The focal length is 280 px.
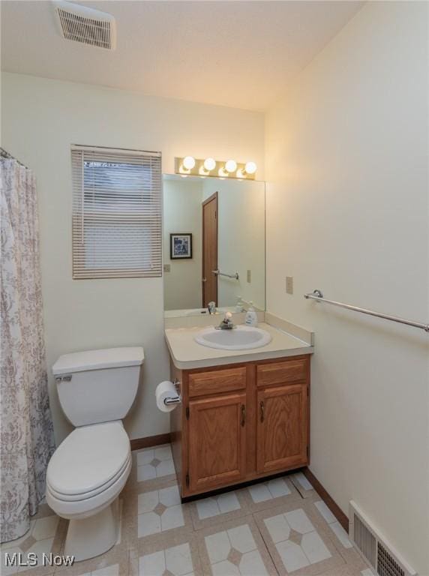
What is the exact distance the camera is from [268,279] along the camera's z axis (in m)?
2.24

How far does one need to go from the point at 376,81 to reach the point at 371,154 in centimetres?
30

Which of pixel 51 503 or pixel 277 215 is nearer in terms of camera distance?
pixel 51 503

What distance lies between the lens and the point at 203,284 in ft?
7.17

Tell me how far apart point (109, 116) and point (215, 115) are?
0.75m

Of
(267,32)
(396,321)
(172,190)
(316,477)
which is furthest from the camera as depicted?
(172,190)

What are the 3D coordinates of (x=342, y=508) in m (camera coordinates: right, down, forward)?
(0.67, 1.16, 1.48)

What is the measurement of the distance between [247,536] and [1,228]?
194 centimetres

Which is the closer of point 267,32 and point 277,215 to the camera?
point 267,32

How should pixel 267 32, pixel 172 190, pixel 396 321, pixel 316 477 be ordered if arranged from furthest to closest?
pixel 172 190 > pixel 316 477 > pixel 267 32 > pixel 396 321

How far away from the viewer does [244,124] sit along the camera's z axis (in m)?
2.16

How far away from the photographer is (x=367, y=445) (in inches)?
51.9

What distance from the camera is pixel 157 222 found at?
2.03 m

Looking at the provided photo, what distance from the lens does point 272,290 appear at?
2.19 meters

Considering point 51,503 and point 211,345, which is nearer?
point 51,503

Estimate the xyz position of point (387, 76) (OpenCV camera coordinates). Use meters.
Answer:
(0.71, -0.87, 1.16)

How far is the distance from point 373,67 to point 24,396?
7.41ft

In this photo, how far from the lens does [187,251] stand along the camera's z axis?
2121 millimetres

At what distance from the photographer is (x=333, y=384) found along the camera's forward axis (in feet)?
5.07

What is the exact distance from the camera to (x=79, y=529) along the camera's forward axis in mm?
1349

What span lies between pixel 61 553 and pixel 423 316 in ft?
6.33

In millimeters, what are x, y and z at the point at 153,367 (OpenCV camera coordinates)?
(-452, 590, 2084)

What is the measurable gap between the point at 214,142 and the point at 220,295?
1.15 m
